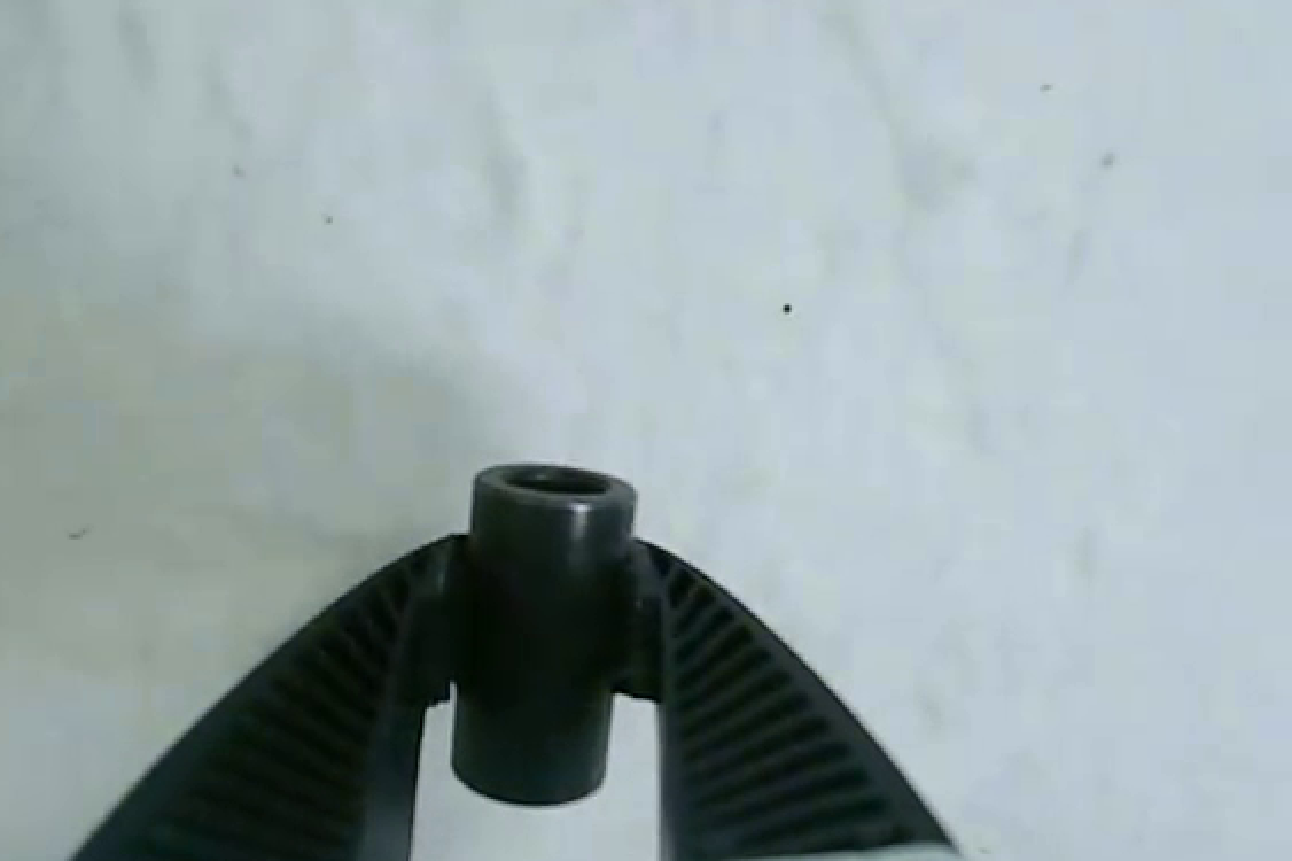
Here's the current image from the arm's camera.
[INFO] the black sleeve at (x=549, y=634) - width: 0.02 m
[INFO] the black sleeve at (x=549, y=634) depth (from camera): 0.12 m
